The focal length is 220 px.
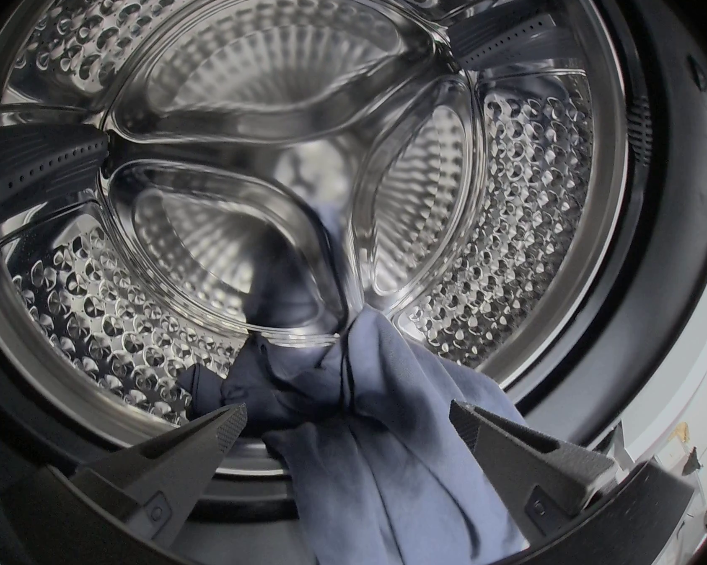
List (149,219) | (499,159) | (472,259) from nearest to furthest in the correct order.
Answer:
1. (149,219)
2. (499,159)
3. (472,259)

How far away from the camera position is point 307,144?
205 mm

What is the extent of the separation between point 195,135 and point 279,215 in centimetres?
12.9

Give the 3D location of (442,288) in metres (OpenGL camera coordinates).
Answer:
(0.144, -0.009, -0.339)

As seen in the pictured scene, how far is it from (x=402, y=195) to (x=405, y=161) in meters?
0.05

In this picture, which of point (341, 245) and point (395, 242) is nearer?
point (341, 245)

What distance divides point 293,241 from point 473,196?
0.933 ft

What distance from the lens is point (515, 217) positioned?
0.818ft

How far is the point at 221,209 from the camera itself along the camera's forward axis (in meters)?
0.22

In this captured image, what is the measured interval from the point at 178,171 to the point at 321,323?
0.901 ft

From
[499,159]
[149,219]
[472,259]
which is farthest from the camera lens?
[472,259]

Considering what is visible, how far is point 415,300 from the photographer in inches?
14.36

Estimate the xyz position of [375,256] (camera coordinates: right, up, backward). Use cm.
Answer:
(3.1, 3.8, -31.6)

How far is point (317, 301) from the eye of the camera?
0.31 metres

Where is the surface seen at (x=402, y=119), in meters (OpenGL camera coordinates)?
(0.057, 0.184, -0.212)

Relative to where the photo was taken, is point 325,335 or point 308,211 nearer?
point 308,211

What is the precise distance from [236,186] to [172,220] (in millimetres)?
89

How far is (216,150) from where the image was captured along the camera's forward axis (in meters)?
0.18

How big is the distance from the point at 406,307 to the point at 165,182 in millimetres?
390

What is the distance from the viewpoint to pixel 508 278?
0.847 ft

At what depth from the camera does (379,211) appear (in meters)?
0.28

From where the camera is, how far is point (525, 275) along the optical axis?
0.24 meters
